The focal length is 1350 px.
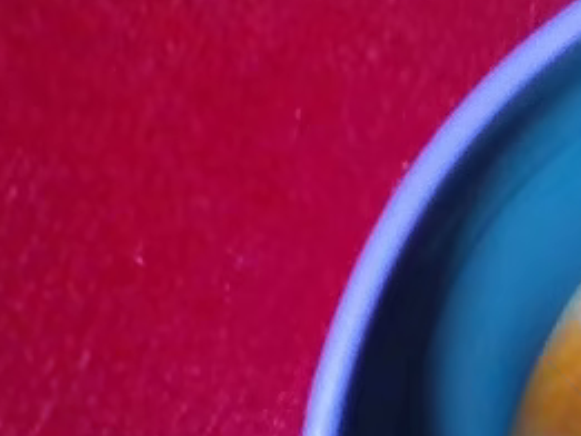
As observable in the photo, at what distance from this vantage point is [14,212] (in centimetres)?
18.2

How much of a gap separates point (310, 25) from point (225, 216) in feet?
0.091

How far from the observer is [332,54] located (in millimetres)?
180

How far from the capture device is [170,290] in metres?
0.180

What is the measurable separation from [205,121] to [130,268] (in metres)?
0.022

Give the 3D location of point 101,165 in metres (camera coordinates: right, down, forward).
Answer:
(-0.025, -0.007, 0.182)

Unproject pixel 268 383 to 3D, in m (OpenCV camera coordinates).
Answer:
(-0.003, 0.022, 0.178)

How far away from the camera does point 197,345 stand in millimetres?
180

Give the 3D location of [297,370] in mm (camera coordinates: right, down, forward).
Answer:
(1, 20, 178)

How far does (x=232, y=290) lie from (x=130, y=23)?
0.125ft

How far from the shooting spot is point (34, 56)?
0.183 m

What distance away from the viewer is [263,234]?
179 mm

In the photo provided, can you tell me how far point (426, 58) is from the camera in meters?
0.178

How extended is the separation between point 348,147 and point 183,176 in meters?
0.022

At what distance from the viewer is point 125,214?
7.13 inches

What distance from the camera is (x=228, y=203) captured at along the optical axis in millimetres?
180
